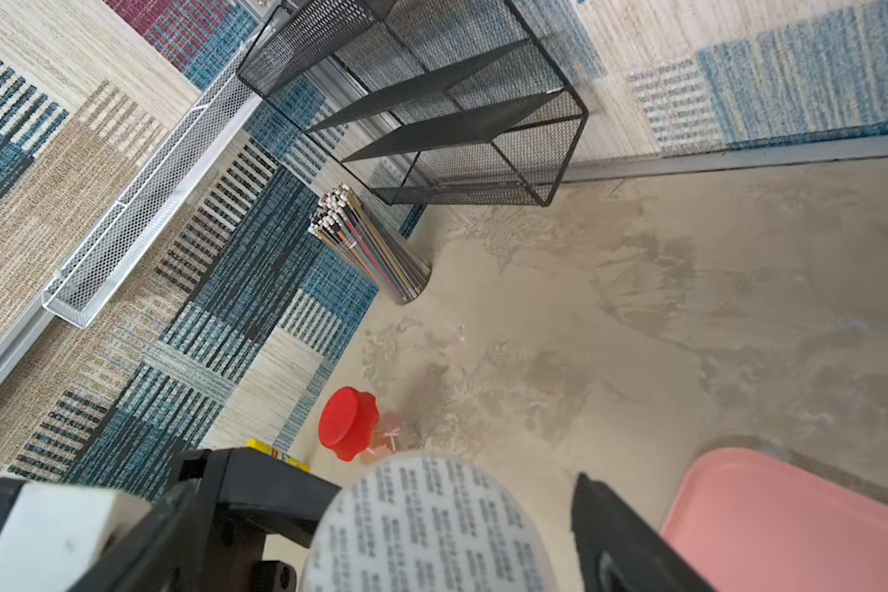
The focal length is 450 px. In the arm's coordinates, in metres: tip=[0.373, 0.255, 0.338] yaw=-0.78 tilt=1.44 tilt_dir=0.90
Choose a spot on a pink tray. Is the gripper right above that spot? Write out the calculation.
Pink tray: at (856, 584)
Where the gripper would land: (400, 520)
Gap right in the picture ≈ 0.069 m
Gap up in the picture ≈ 0.058 m (measured parallel to the ground, though from here the point appears below the landing spot)
Picture right, in the arm's axes = (cos(yaw), sin(yaw)) = (cos(-0.78), sin(-0.78)) = (0.711, -0.703)
Picture up, in the arm's axes = (-sin(yaw), cos(yaw)) = (0.703, 0.711)
Move = gap right · picture right + gap up · picture up = 0.069 · (0.711, -0.703) + 0.058 · (0.703, 0.711) = (0.090, -0.007) m
New position = tip + move = (0.373, 0.255) + (0.090, -0.007) = (0.463, 0.248) m
Length of the move = √(0.090² + (-0.007)²) = 0.090 m
Lined up (within 0.02 m)? 0.090 ≥ 0.02, so no
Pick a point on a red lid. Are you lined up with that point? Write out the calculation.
Red lid: at (349, 416)
Where the gripper would land: (400, 520)
Gap right in the picture ≈ -0.245 m
Gap up in the picture ≈ 0.252 m
Picture right, in the arm's axes = (cos(yaw), sin(yaw)) = (cos(-0.78), sin(-0.78)) = (0.711, -0.703)
Picture up, in the arm's axes = (-sin(yaw), cos(yaw)) = (0.703, 0.711)
Move = gap right · picture right + gap up · picture up = -0.245 · (0.711, -0.703) + 0.252 · (0.703, 0.711) = (0.003, 0.351) m
New position = tip + move = (0.373, 0.255) + (0.003, 0.351) = (0.376, 0.606) m
Length of the move = √(0.003² + 0.351²) = 0.351 m
Lined up (within 0.02 m)? 0.351 ≥ 0.02, so no
